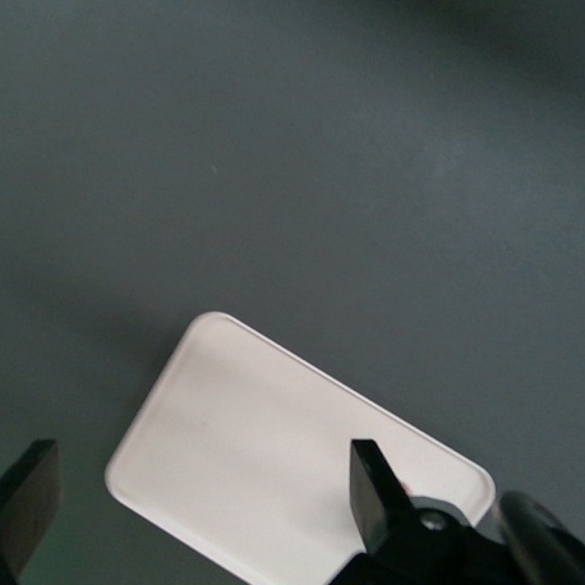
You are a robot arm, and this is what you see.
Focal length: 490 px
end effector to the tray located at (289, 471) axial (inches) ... 14.9
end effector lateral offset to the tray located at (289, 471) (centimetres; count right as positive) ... 7.4
